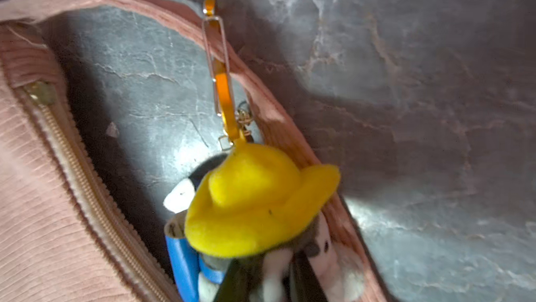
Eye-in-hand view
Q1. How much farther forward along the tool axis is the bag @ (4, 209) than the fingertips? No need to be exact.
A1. approx. 4 centimetres

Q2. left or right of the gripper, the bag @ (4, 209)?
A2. left

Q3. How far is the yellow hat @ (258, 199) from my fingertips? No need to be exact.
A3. approx. 3 centimetres

